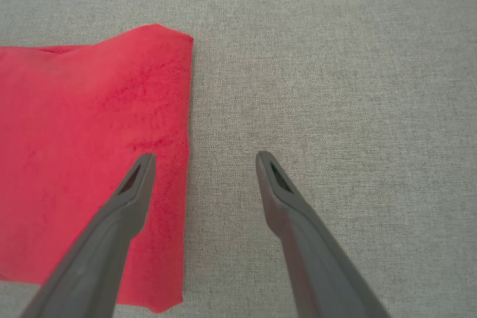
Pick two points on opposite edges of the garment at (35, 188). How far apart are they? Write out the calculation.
Physical size ≈ 15.4 cm
Endpoints: (31, 283), (41, 47)
Size in the image = √((41 - 31)² + (283 - 47)²) = 236 px
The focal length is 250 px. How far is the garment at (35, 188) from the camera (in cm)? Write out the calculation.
Depth = focal length × physical size / size in the image = 250 × 15.4 / 236 = 16.3 cm
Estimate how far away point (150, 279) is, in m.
0.139
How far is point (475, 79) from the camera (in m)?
0.155
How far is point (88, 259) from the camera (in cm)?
6.4
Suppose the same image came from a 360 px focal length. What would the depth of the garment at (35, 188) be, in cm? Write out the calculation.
Depth = focal length × physical size / size in the image = 360 × 15.4 / 236 = 23.5 cm
